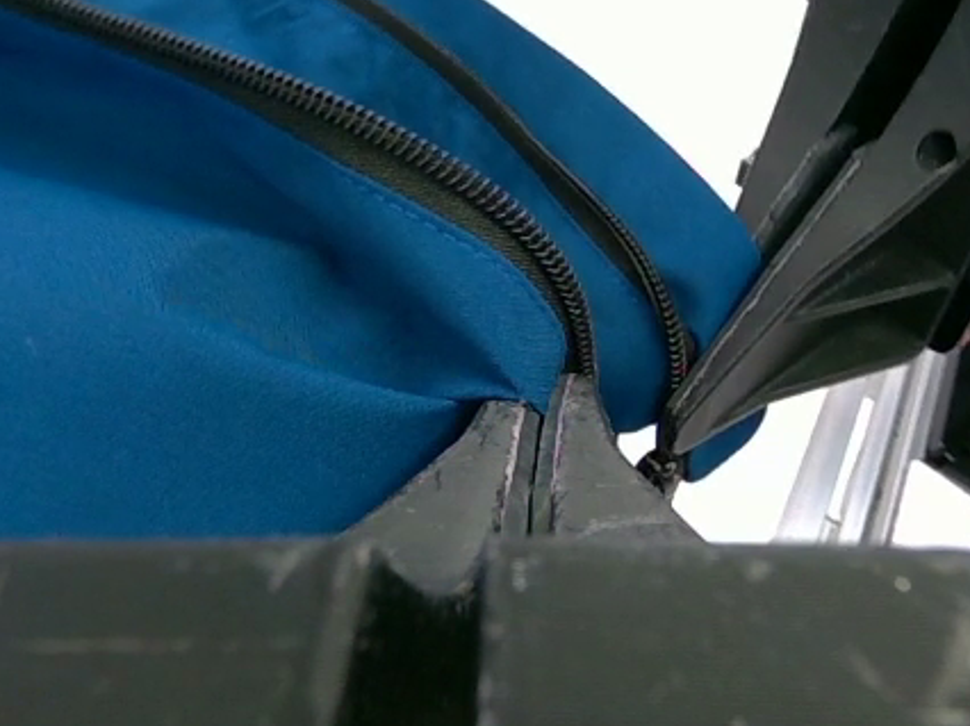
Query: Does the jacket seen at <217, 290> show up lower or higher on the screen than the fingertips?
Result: higher
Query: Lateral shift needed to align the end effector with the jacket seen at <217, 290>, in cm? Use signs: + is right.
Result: -4.8
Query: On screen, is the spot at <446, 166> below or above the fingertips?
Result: above
